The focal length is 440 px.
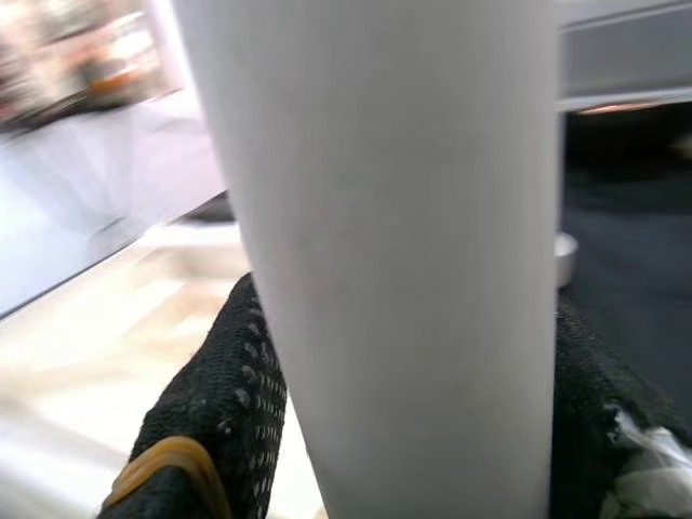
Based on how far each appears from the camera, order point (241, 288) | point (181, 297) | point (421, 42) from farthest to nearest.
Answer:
point (181, 297), point (241, 288), point (421, 42)

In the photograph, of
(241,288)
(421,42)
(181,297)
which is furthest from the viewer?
(181,297)

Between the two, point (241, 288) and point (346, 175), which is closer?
point (346, 175)

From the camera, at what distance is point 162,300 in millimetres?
376

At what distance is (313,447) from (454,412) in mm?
23

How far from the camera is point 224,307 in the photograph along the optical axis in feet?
0.246

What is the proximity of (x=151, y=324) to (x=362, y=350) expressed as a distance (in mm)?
335

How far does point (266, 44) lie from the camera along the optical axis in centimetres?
5.0

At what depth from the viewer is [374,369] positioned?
0.178 feet

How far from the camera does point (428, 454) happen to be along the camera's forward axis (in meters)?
0.056

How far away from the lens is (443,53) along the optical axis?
0.155ft

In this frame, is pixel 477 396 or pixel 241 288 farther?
pixel 241 288

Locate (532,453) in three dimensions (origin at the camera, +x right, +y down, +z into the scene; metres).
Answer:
(0.024, 0.026, 0.058)

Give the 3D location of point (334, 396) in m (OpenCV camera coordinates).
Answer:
(-0.002, 0.018, 0.057)

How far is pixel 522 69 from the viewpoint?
0.052 metres

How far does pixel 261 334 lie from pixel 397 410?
0.081 feet

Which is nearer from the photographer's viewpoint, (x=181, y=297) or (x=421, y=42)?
(x=421, y=42)

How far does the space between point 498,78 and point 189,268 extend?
380 millimetres

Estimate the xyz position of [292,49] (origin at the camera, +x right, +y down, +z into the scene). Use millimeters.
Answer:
(-6, -23, 49)

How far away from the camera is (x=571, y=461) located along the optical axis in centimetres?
5.8

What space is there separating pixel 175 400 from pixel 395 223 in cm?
3.8

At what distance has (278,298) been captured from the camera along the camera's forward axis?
57mm

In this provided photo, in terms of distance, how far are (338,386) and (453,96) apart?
0.124ft
